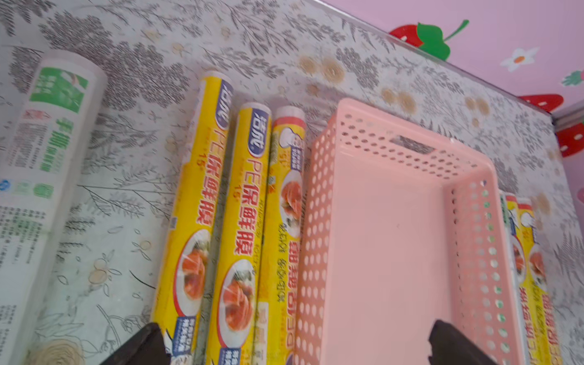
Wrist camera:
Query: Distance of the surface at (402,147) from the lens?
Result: The estimated depth of the surface at (402,147) from the camera is 354 millimeters.
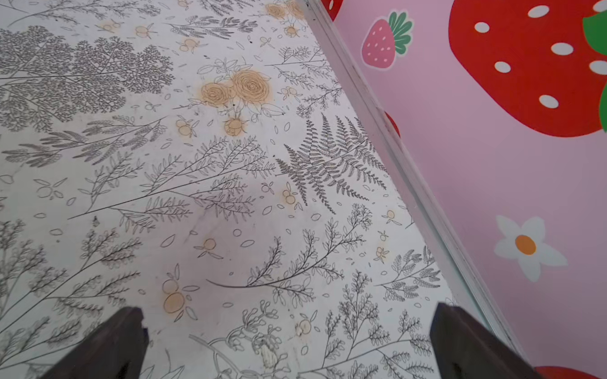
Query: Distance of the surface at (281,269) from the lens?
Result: The estimated depth of the surface at (281,269) from the camera is 246 millimeters.
